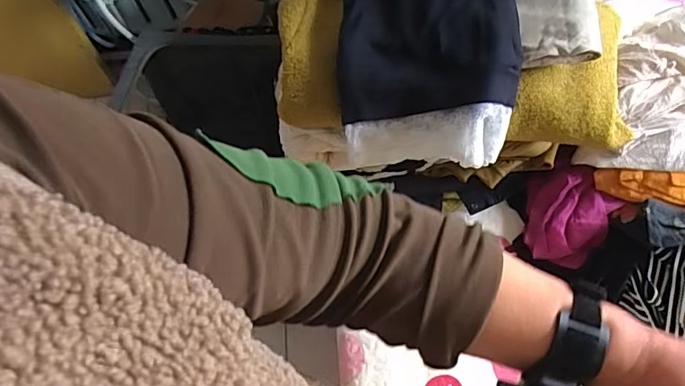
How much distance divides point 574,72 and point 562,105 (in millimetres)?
64

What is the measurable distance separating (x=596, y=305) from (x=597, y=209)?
0.629 m

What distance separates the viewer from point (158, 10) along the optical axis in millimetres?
1771

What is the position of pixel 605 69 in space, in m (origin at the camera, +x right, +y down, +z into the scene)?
(0.417, -0.195, 0.729)

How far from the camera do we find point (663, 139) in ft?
2.692

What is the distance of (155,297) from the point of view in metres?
0.188

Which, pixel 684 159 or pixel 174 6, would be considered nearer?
pixel 684 159

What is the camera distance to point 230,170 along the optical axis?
0.872 ft

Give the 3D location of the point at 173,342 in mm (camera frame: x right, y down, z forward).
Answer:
(-54, 49, 185)

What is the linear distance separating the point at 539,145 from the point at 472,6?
0.317 metres

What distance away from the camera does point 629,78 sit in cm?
86.9

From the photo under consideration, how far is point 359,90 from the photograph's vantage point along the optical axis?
0.719 meters

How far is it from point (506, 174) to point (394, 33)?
1.208ft

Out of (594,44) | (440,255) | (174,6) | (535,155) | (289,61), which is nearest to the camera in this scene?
(440,255)

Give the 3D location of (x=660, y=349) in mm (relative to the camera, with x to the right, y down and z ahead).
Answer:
(204, 101, 298)

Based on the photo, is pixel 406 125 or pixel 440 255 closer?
pixel 440 255

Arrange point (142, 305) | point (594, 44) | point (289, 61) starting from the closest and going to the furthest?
point (142, 305), point (594, 44), point (289, 61)

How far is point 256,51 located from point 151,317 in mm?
1289

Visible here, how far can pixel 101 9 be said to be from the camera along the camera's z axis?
4.764 ft

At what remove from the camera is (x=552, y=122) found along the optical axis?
0.724m

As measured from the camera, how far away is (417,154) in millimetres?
783

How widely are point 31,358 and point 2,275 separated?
24 millimetres

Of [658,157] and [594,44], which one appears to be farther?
[658,157]
